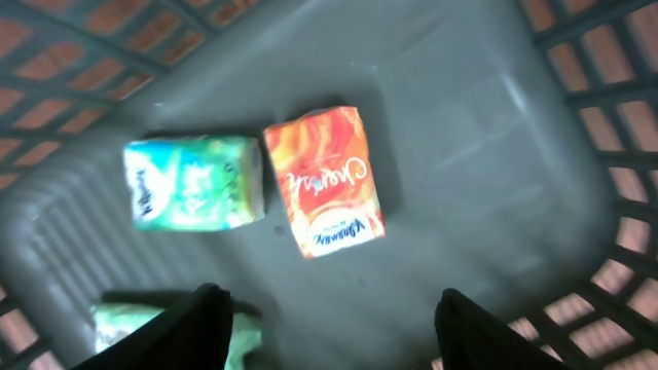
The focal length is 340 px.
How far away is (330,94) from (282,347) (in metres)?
0.174

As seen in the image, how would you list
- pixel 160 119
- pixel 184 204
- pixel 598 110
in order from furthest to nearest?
pixel 160 119 → pixel 184 204 → pixel 598 110

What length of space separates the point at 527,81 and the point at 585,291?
120mm

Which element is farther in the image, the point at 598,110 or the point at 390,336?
the point at 390,336

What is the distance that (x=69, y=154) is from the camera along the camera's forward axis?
0.694 ft

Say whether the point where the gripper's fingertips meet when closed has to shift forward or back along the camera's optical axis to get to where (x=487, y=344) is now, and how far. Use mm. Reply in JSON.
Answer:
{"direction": "back", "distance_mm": 28}

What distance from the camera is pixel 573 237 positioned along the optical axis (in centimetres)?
19.6

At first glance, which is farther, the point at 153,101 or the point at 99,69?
the point at 153,101

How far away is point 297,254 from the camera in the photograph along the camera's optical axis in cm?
21.9

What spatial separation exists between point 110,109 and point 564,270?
0.285 metres

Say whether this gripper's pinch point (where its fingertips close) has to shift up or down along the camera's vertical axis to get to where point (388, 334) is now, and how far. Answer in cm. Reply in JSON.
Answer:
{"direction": "down", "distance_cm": 6.5}

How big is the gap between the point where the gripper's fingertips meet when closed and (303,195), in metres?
0.093

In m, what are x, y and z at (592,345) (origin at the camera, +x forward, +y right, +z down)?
(0.157, 0.125, 0.076)

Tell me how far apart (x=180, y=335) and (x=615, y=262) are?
0.700 feet

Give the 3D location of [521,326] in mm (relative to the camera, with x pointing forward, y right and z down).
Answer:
(189, 109, 80)

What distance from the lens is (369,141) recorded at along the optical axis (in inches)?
8.01

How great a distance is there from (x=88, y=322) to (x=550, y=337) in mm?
300

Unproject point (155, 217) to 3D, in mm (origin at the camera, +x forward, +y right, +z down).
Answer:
(195, -103, 18)

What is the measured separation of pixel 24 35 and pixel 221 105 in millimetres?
97

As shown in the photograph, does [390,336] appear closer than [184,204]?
No

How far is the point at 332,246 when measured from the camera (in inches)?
7.39

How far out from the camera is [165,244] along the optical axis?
0.226 metres

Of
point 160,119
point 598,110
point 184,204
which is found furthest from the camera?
point 160,119

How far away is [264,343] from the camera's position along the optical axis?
0.232 meters

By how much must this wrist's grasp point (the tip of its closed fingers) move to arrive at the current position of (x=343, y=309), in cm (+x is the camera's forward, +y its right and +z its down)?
(12.7, 1.0, 4.9)

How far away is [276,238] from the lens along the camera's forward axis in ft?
0.718

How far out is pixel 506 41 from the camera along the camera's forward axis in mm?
182
